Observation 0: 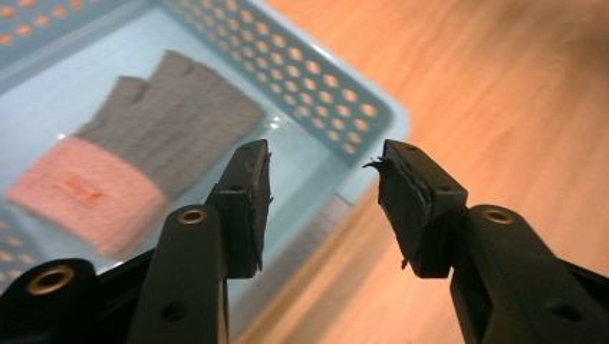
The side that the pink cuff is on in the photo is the left.
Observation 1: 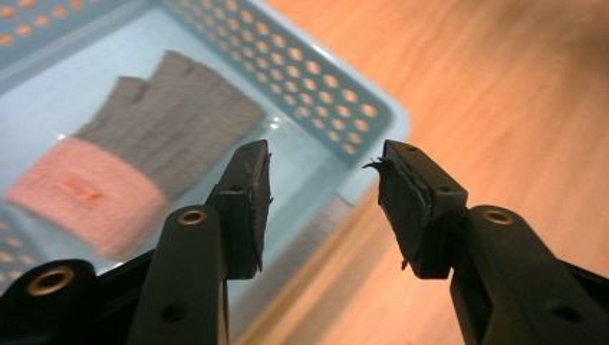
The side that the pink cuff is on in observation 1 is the left.
